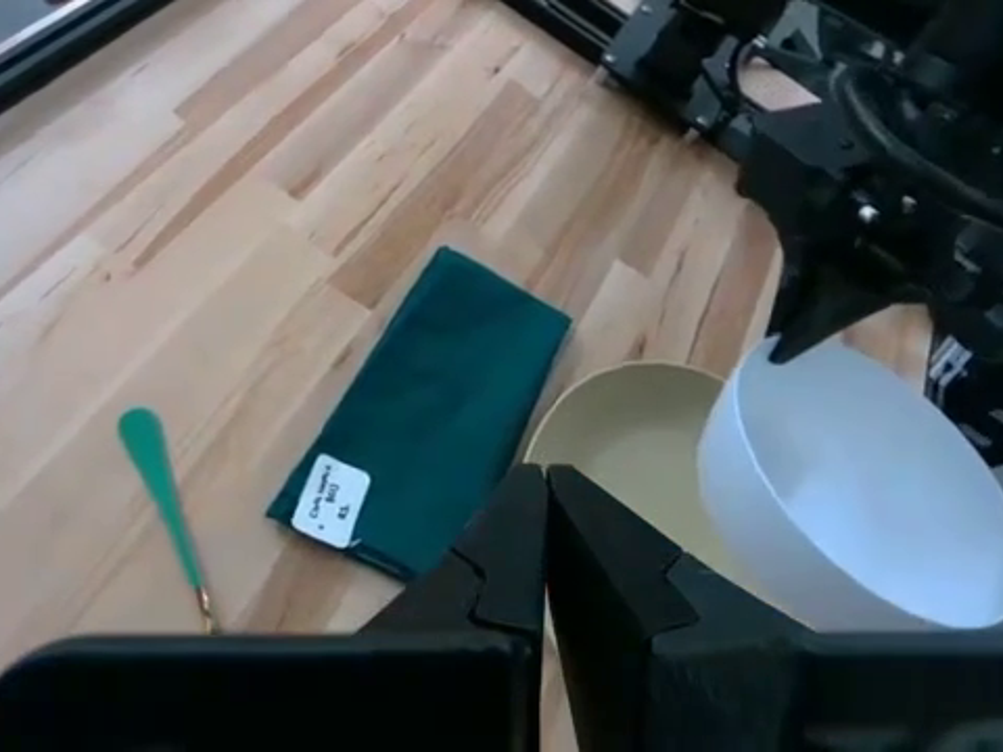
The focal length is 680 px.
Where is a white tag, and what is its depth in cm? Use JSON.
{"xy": [333, 494], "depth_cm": 39.9}
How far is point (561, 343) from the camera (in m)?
0.511
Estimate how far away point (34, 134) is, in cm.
44.8
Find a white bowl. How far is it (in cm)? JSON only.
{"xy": [853, 498], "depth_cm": 36.3}
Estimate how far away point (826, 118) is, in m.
0.287
